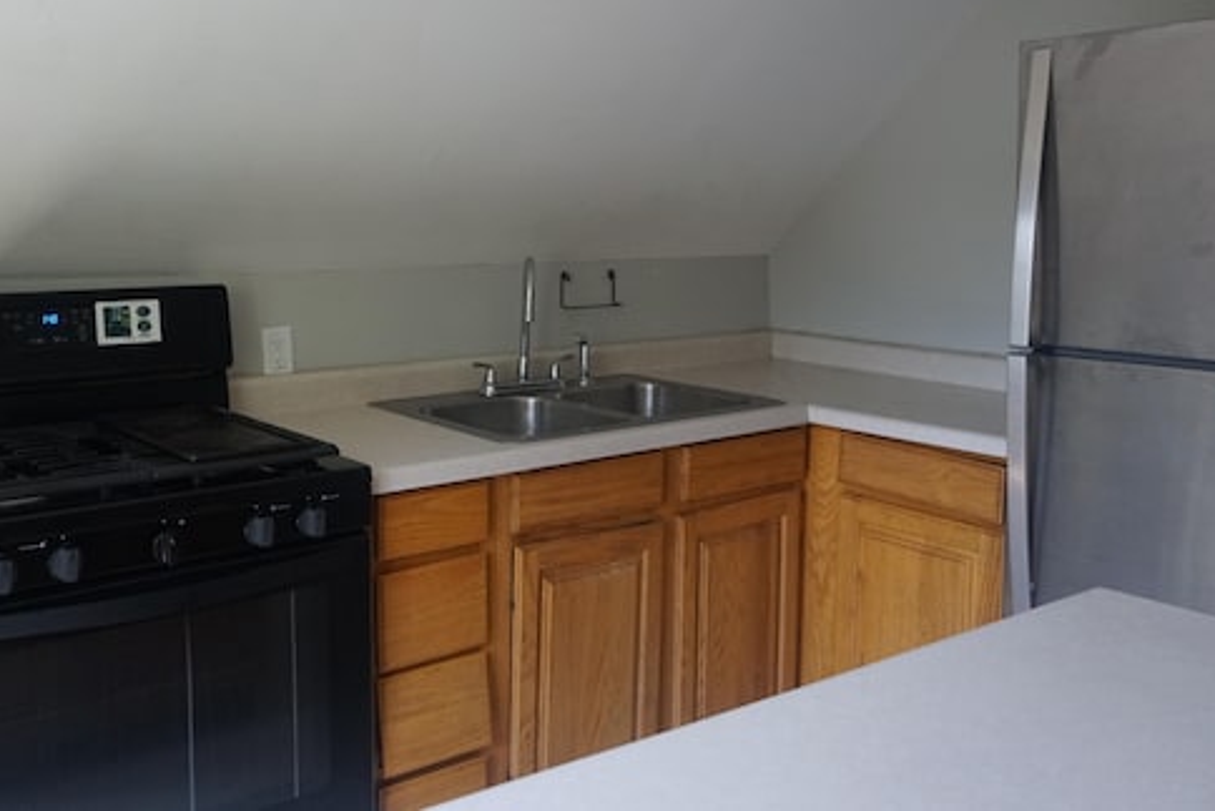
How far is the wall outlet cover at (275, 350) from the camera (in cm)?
253.3
